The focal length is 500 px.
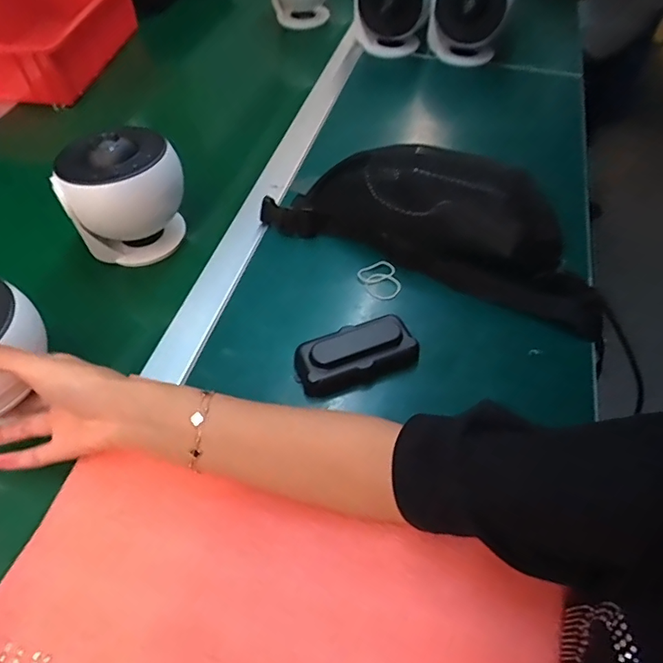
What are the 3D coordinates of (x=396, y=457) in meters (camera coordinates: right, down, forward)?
(0.042, 0.081, 0.320)

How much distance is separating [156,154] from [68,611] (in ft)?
1.251

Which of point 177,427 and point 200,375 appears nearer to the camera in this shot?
point 177,427

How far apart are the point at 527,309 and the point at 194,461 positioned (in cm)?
33.1

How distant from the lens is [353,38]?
84.6 cm

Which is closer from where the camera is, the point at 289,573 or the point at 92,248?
the point at 289,573

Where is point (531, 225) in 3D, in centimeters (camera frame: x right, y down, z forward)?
(18.5, -9.8, 45.9)

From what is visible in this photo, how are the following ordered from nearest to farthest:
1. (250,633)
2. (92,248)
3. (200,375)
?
(250,633) < (200,375) < (92,248)

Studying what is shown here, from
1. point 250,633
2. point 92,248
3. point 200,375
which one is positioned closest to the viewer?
point 250,633

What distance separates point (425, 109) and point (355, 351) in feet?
2.278

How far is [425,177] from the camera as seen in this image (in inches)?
20.07

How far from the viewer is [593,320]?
17.93 inches

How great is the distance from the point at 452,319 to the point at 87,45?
27.13 inches

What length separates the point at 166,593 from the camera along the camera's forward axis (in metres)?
0.330

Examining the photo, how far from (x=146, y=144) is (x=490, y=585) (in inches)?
18.66

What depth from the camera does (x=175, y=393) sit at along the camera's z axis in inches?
13.38

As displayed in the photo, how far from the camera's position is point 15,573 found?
0.334 m

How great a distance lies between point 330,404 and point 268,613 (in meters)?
0.166

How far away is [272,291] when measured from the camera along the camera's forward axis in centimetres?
49.4

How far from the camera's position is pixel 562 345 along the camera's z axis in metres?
0.454

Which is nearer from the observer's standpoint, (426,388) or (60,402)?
(60,402)

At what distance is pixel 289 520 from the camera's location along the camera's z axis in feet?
1.160

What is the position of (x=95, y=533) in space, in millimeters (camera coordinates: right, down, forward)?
(-166, 142, 350)
